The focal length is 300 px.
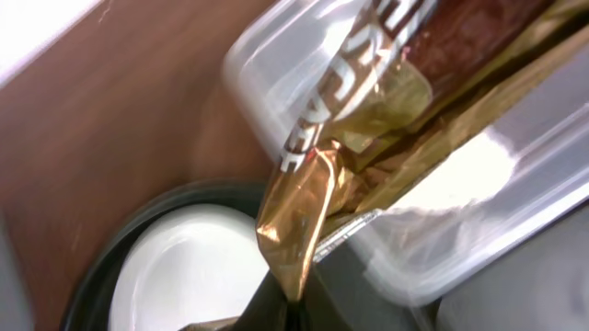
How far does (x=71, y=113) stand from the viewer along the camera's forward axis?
365mm

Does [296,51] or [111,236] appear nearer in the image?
[296,51]

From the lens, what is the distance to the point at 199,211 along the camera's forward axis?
28.1 centimetres

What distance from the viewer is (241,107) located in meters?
0.308

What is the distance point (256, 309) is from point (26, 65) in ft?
1.670

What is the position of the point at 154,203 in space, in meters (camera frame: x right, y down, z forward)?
(-0.135, 0.038, 0.291)

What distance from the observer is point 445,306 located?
9.02 inches

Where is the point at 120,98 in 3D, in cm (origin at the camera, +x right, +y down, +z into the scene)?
(-20.2, -7.8, 34.9)

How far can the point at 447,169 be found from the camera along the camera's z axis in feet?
0.800

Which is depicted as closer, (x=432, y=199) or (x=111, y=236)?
(x=432, y=199)

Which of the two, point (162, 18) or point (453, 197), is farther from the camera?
point (162, 18)

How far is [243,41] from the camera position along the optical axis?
19.3 cm

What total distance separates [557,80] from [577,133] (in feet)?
0.148

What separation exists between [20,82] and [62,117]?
0.313 ft

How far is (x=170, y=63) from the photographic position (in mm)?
339

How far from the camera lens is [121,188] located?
0.328 meters

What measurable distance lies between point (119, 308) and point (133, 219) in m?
0.088
